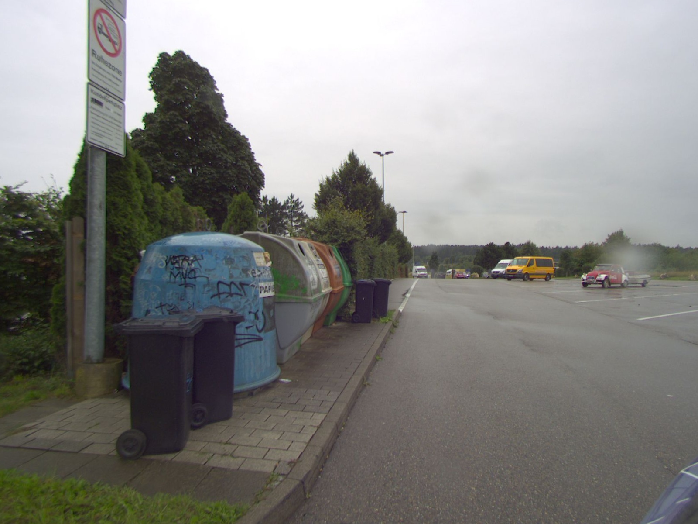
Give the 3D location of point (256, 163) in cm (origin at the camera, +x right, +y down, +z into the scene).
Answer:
(-273, -280, 1271)

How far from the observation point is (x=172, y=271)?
4157 mm

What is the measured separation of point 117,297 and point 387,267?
25.4 metres

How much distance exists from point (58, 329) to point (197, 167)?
861cm

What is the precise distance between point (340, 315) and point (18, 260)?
5.98 metres

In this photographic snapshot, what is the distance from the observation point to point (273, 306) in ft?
15.5

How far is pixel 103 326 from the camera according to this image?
15.9 feet

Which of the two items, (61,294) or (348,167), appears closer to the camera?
(61,294)

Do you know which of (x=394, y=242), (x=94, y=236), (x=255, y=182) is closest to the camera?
(x=94, y=236)

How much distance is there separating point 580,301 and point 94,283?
52.1ft

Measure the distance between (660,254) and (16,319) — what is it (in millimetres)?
95537

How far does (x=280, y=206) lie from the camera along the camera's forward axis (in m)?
62.9

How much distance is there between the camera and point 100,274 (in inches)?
208

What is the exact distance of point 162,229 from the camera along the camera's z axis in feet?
19.6

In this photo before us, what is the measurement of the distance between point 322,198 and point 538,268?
28.5 meters

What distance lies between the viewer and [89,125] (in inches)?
171

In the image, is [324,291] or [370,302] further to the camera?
[370,302]

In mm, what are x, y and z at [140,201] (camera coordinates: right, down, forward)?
(-2597, -717, 5359)

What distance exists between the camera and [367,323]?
30.6 ft

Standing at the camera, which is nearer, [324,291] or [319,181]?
[324,291]

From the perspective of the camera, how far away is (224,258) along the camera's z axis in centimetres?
427

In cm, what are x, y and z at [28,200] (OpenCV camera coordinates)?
(-497, -91, 668)

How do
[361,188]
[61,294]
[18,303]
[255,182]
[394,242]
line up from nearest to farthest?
1. [61,294]
2. [18,303]
3. [255,182]
4. [361,188]
5. [394,242]
